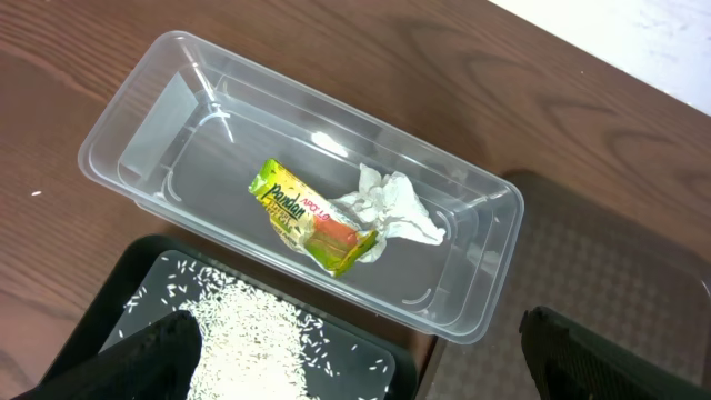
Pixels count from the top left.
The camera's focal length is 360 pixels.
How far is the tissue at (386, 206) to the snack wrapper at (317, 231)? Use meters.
0.068 meters
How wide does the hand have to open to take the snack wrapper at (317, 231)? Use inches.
2.2 inches
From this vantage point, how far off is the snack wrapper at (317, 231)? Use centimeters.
33.5 centimeters
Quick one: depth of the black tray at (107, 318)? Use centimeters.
30.9 centimeters
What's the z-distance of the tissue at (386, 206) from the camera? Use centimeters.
33.9 centimeters
